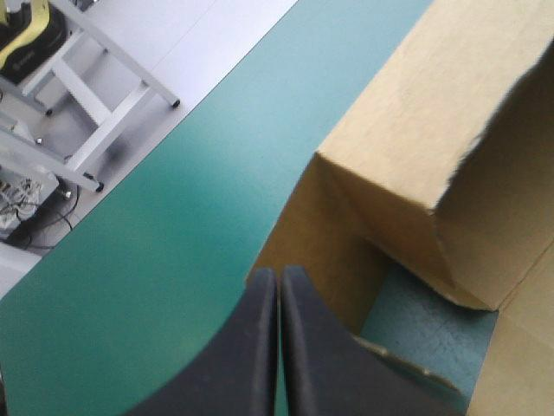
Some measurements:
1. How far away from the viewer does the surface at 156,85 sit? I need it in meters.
2.07
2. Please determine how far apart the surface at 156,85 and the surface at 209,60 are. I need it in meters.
0.35
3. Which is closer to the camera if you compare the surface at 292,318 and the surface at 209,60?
surface at 292,318
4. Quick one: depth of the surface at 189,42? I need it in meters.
2.43
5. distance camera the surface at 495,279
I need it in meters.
0.36
